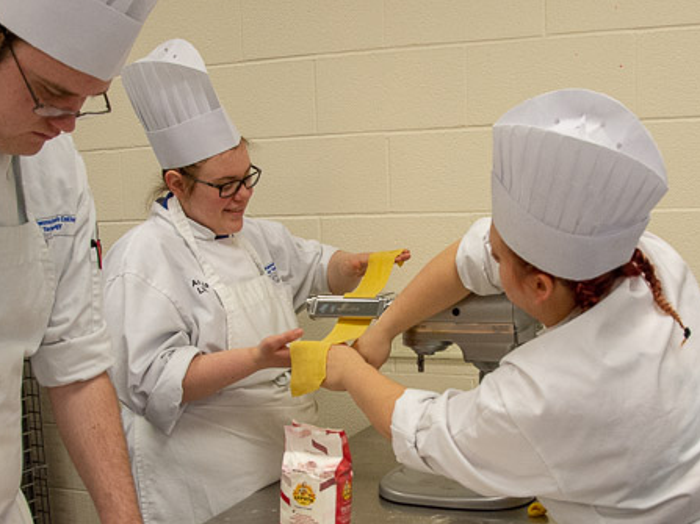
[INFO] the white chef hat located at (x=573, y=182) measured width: 0.25 metres
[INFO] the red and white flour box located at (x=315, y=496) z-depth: 2.35 metres
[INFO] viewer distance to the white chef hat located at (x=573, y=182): 2.13 metres
